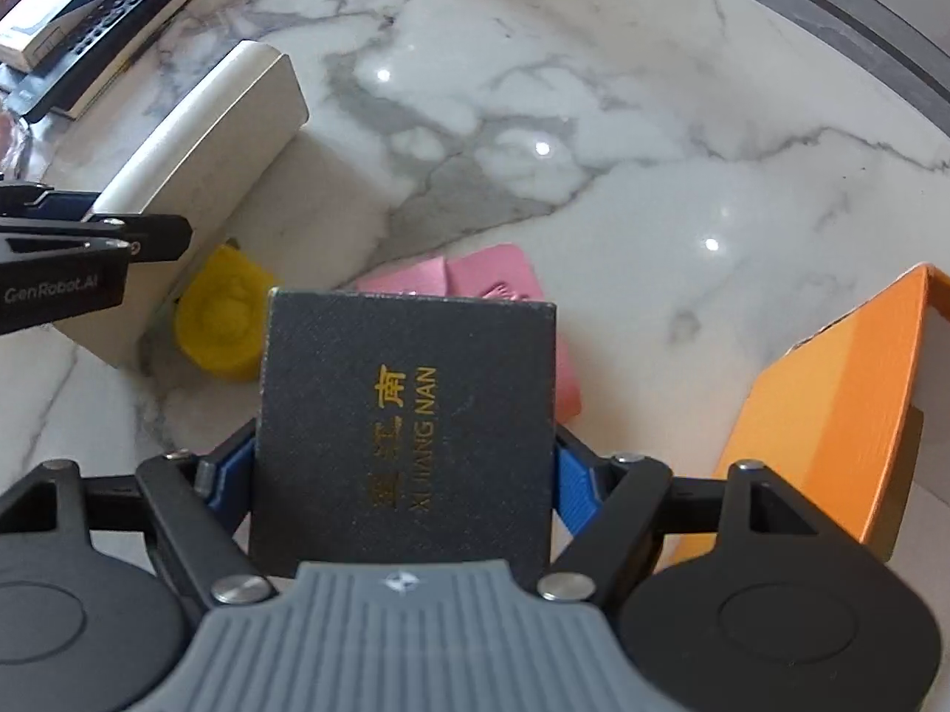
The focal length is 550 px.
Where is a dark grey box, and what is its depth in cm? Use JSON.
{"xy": [408, 429], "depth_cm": 11.4}
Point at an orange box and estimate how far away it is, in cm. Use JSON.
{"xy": [844, 406], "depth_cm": 12.2}
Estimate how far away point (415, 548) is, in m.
0.107
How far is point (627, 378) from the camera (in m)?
0.218
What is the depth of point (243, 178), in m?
0.248
